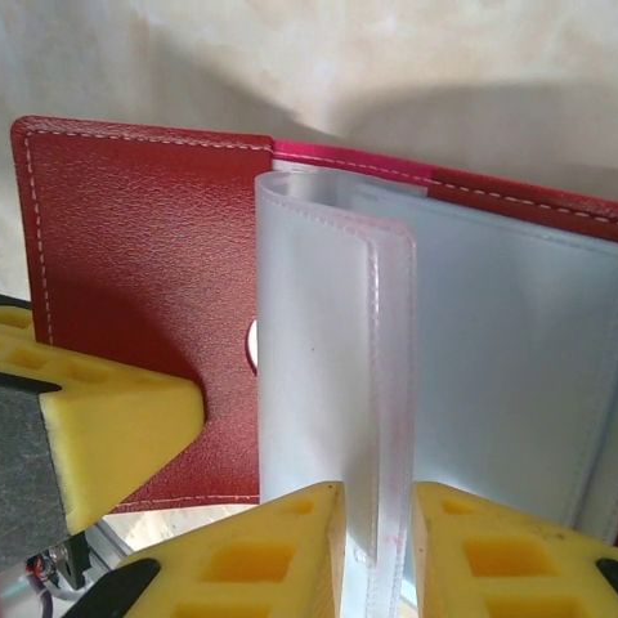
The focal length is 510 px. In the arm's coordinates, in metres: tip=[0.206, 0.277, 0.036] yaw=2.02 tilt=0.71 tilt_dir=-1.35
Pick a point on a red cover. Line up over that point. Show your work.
Red cover: pixel (139, 211)
Spot straight below the gripper: (398, 490)
Gap right in the image ≈ -0.068 m
Gap up in the image ≈ 0.050 m
Image right, in the arm's axes = (cos(yaw), sin(yaw)) = (cos(2.02), sin(2.02)) = (-0.434, 0.901)
Image up, in the arm's axes = (-sin(yaw), cos(yaw)) = (-0.901, -0.434)
Move = gap right × image right + gap up × image up = -0.068 × (-0.434, 0.901) + 0.050 × (-0.901, -0.434) = (-0.016, -0.083) m
Goal = tip + move = (0.206, 0.277) + (-0.016, -0.083) = (0.190, 0.194) m
Length of the move = √((-0.016)² + (-0.083)²) = 0.085 m
Lined up before moving (within 0.02 m)? 0.085 ≥ 0.02, so no
